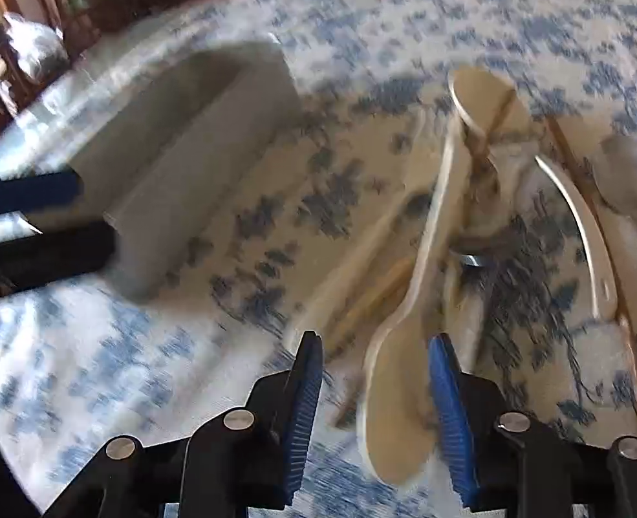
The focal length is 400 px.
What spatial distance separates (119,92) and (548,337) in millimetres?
565

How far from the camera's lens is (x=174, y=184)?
0.678 ft

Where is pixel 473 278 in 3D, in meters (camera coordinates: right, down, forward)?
(0.063, 0.008, 0.155)

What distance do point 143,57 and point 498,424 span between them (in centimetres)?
71.8

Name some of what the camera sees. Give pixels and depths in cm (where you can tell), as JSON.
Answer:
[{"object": "pale spoon handle", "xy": [401, 412]}, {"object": "metal spoon", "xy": [633, 181], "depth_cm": 15.6}]

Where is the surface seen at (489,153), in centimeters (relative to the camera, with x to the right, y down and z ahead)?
(8.5, -5.3, 18.3)

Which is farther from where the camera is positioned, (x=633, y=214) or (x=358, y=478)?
(x=633, y=214)

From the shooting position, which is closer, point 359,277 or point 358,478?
point 358,478

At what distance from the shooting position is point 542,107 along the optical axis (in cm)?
22.3

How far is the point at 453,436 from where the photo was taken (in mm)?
79

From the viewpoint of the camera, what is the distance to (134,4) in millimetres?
1526

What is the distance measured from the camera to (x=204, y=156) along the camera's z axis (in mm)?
220

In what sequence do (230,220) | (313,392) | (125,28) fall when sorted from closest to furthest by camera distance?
(313,392)
(230,220)
(125,28)

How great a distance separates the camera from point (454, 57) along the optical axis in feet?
0.951

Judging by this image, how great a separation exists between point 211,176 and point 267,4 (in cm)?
49.3

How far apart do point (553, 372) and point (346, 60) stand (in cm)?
30.9

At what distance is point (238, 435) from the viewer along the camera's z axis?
0.077m

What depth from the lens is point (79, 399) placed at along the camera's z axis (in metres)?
0.182
